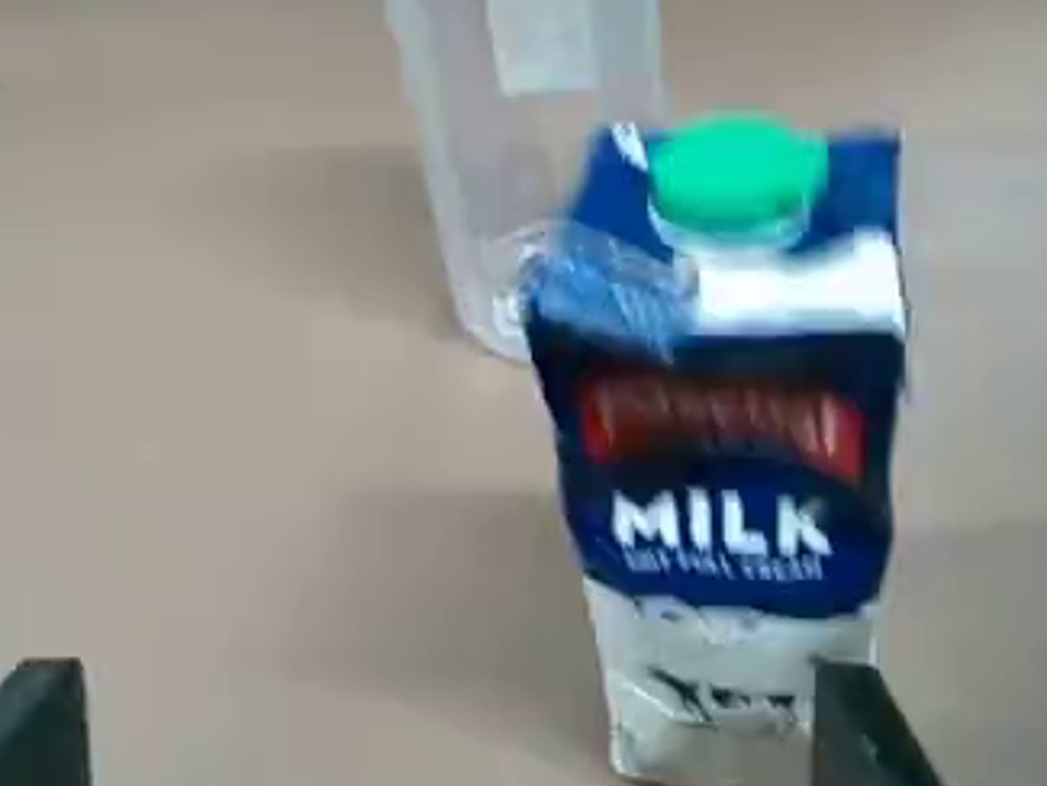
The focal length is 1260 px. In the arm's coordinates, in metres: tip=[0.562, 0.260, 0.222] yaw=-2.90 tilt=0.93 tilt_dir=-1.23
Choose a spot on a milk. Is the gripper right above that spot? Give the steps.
Milk: pixel (729, 481)
Spot straight below the gripper: below the image
Gap right in the image ≈ 0.040 m
Gap up in the image ≈ 0.082 m
Image right, in the arm's axes = (cos(yaw), sin(yaw)) = (cos(-2.90), sin(-2.90)) = (-0.971, -0.239)
Image up, in the arm's axes = (-sin(yaw), cos(yaw)) = (0.239, -0.971)
Move = gap right * image right + gap up * image up = 0.040 * (-0.971, -0.239) + 0.082 * (0.239, -0.971) = (-0.019, -0.089) m
Target = tip + move = (0.562, 0.260) + (-0.019, -0.089) = (0.543, 0.171) m
Length of the move = sqrt((-0.019)^2 + (-0.089)^2) = 0.091 m
Lined up (within 0.02 m)? 0.091 >= 0.02, so no
